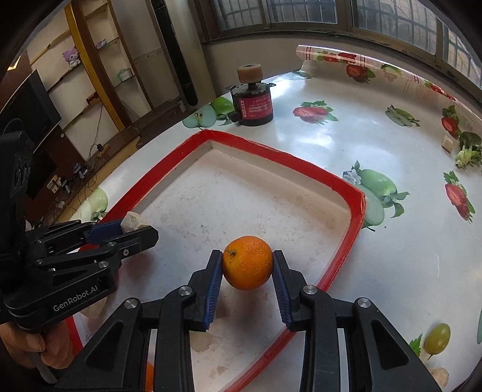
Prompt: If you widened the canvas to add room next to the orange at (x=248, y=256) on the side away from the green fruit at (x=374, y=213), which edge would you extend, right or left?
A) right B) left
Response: B

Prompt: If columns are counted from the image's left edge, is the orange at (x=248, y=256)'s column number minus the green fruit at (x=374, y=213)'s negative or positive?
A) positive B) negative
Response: B

